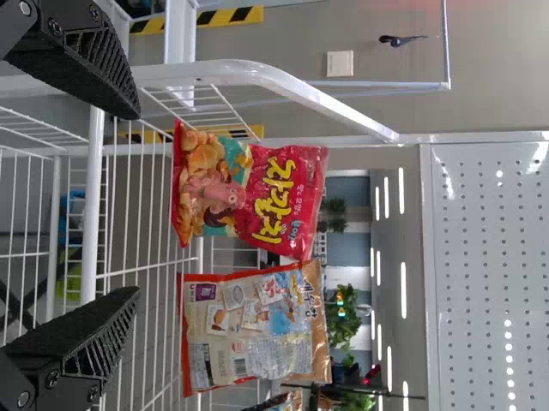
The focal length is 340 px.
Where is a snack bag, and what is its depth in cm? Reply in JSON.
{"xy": [238, 340], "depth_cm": 44.9}
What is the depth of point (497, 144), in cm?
47.8
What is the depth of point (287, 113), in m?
1.59
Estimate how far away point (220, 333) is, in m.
0.45
